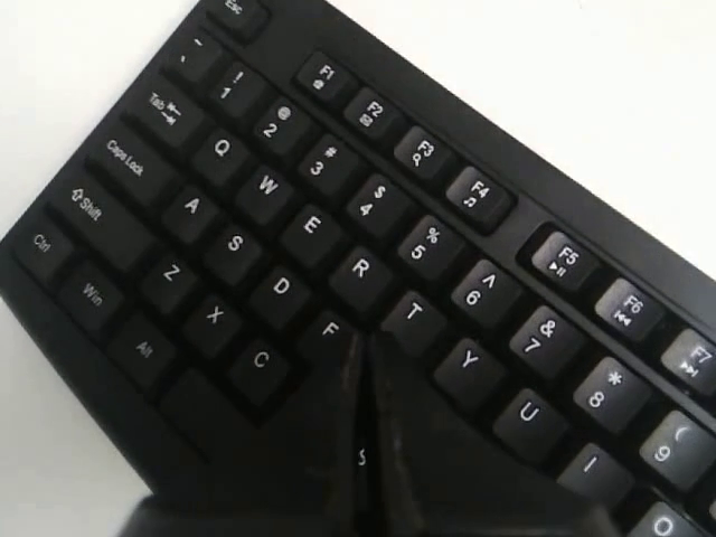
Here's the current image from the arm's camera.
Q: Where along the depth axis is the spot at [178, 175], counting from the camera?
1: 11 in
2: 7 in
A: 2
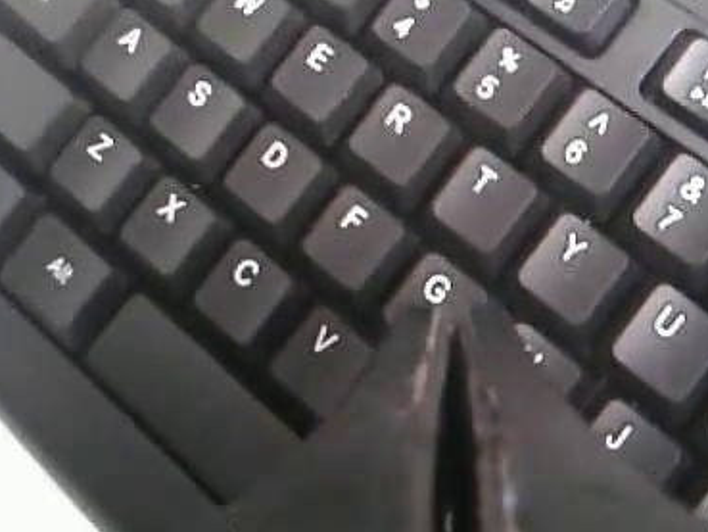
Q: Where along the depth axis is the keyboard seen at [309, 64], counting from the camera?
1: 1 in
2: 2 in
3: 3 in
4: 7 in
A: 4
